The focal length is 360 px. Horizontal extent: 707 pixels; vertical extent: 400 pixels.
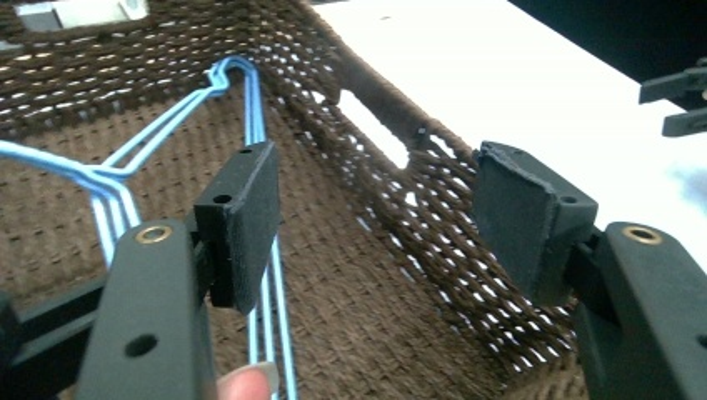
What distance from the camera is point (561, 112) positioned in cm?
46.1

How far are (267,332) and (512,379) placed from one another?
15.7cm

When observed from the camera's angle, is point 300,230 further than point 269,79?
No

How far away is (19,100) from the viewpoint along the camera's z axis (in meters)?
0.274

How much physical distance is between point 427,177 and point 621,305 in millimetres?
168

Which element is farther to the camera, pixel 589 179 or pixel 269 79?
pixel 589 179

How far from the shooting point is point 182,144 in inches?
11.99

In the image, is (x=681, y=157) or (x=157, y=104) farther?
(x=681, y=157)

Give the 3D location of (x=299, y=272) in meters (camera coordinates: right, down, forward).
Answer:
(-0.038, 0.051, 0.254)

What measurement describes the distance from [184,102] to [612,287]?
0.293 metres

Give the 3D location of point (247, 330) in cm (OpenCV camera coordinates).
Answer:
(-6.6, 8.1, 22.4)

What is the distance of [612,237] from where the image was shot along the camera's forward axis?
0.072 m

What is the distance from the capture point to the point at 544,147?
1.342 ft

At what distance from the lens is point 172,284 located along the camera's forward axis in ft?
0.202

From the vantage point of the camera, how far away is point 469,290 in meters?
0.229

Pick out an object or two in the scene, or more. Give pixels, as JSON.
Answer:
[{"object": "hangers", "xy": [250, 107]}]

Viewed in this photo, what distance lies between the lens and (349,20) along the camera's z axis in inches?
21.16

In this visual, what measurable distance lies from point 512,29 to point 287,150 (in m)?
0.481
